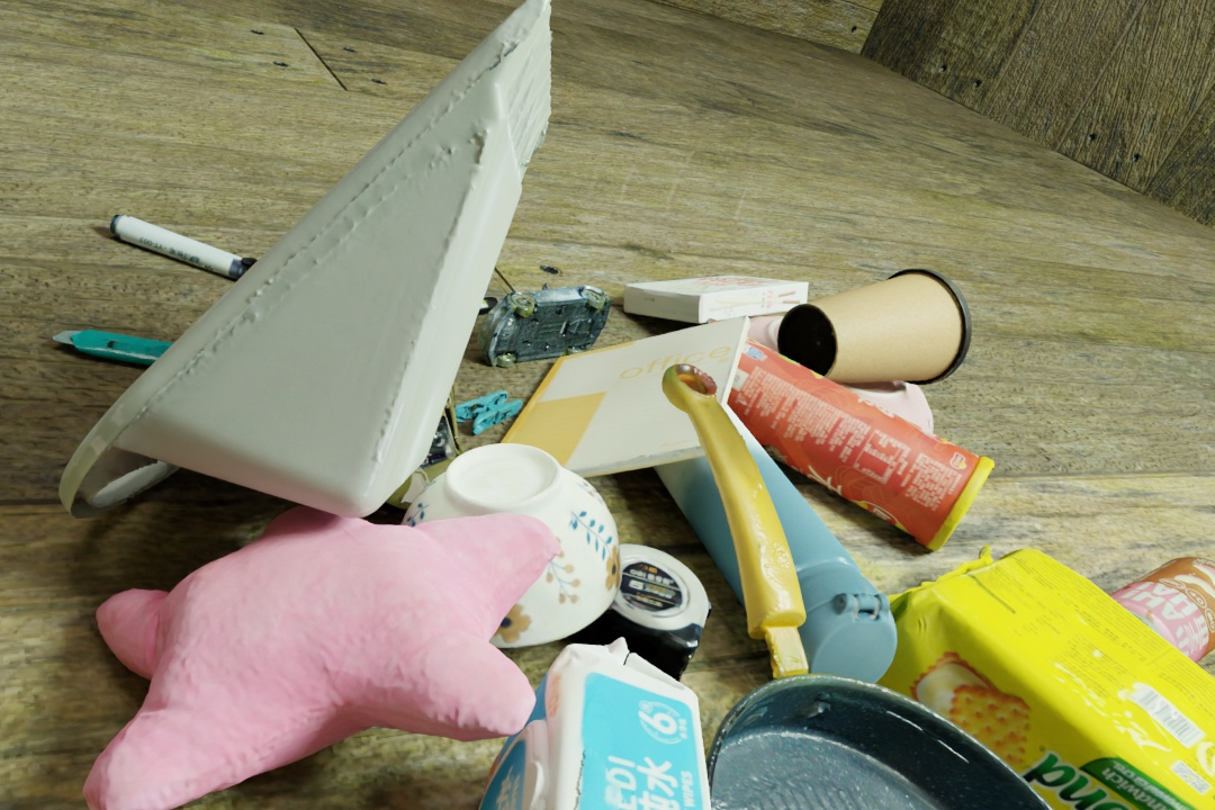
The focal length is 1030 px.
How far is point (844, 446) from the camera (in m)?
0.689
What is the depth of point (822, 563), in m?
0.558
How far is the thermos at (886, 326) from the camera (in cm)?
79.1
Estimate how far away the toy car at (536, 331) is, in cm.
76.3
